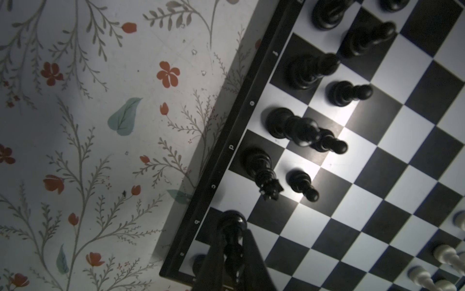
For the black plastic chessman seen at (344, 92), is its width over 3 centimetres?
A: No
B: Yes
A
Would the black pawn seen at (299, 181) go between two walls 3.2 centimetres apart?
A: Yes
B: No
A
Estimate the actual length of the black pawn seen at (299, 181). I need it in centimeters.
2.4 centimetres
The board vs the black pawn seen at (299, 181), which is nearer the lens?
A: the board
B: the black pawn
B
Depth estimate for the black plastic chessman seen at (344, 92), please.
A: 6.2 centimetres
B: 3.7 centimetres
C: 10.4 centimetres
C
